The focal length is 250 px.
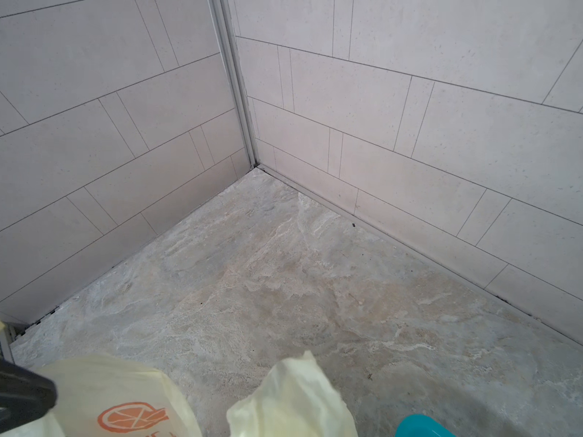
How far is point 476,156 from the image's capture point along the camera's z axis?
0.374 m

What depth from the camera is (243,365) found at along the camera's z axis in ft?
1.470

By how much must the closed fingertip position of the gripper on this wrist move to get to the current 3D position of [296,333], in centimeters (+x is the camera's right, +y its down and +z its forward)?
(0.6, 15.6, 38.0)

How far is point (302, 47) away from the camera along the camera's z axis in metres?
0.491

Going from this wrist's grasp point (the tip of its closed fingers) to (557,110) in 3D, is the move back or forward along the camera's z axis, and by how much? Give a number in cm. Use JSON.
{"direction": "forward", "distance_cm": 19.4}

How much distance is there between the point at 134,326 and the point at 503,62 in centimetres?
75.0

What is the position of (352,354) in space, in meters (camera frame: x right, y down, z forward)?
(0.111, 0.232, 0.437)

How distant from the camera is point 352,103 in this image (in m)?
0.477

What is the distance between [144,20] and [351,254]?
0.631 meters

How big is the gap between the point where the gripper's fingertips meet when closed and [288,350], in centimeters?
40.3

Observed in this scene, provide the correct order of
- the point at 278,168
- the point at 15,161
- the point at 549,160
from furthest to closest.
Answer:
1. the point at 278,168
2. the point at 15,161
3. the point at 549,160

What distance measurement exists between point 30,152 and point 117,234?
9.31 inches

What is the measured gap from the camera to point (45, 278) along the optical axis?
1.900 feet

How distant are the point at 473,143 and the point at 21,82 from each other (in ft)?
2.427

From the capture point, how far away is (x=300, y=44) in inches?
19.42

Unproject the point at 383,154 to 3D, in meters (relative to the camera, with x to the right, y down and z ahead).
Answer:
(0.186, -0.119, 0.489)

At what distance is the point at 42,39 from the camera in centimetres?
43.1

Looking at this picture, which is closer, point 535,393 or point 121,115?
point 535,393

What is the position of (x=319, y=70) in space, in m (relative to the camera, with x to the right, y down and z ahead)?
(0.056, -0.274, 0.492)

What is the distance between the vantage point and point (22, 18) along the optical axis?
40.9cm

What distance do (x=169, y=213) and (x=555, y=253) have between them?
0.859 m

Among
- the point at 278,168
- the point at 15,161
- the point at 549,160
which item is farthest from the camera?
the point at 278,168

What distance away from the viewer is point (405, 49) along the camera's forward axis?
0.369m

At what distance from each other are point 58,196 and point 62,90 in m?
0.200

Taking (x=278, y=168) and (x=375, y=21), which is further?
(x=278, y=168)

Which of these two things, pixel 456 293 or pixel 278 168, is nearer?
pixel 456 293

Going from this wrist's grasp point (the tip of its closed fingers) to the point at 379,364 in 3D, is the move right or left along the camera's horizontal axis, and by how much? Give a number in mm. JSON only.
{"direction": "right", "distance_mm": 152}
